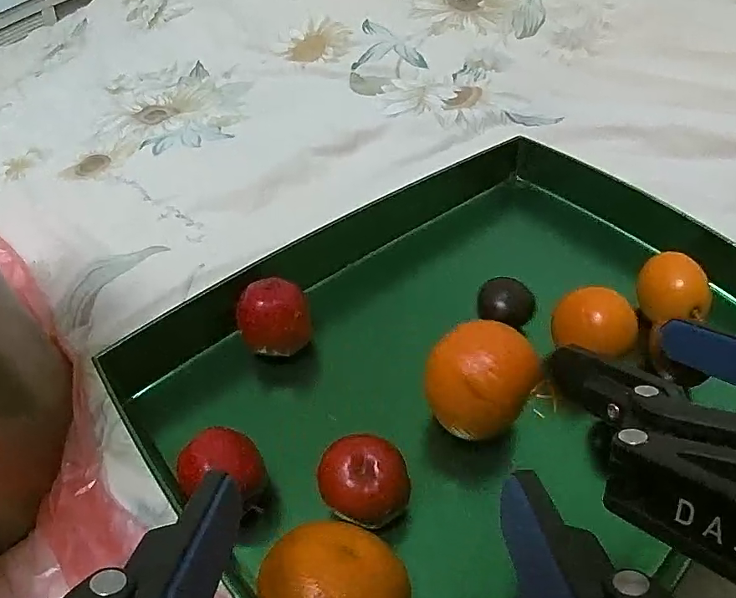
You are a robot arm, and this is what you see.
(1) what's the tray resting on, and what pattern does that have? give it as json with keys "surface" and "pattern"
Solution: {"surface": "light-coloured fabric", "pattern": "floral"}
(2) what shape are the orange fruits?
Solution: they're round, roughly like balls.
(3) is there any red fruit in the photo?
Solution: yes, there are some red fruits in the tray.
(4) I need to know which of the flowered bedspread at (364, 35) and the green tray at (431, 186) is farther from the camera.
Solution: The flowered bedspread
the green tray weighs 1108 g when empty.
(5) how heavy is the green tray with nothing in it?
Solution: 1108 g
